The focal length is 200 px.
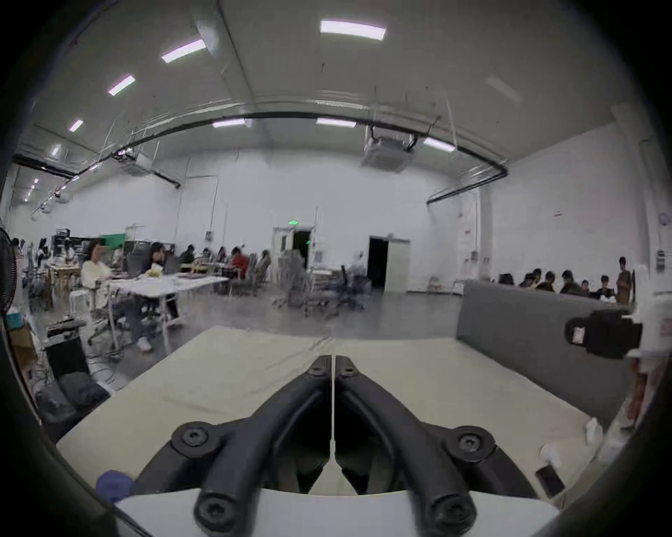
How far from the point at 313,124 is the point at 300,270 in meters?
4.889

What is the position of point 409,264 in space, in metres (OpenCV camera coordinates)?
(2.841, -0.201, 7.431)

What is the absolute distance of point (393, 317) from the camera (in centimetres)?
400.4

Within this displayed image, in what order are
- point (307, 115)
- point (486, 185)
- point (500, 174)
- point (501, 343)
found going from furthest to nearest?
point (486, 185) → point (500, 174) → point (307, 115) → point (501, 343)

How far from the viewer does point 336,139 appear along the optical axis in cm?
608.5

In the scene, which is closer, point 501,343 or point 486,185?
point 501,343

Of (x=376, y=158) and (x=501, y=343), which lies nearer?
(x=501, y=343)

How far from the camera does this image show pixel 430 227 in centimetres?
738.7

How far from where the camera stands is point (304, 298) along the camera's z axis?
3.925m

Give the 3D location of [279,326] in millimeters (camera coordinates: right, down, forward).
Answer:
(-890, 890, 2943)

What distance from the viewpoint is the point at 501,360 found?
923 mm

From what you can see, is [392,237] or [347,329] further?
[392,237]

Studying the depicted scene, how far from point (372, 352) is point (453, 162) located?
794.3 centimetres

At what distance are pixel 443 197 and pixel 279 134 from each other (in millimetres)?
6284

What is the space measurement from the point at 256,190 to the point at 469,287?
24.599 ft

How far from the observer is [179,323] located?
7.692 ft

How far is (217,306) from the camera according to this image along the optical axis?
137.91 inches

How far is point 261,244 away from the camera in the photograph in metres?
6.965

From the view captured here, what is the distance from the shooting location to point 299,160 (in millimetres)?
6840

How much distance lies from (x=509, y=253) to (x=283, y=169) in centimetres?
895.4

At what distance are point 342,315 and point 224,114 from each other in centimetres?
644.8

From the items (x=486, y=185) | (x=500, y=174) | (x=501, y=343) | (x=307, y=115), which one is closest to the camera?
(x=501, y=343)

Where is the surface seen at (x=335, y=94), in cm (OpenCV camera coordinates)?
(-2.1, -426.8, 363.3)
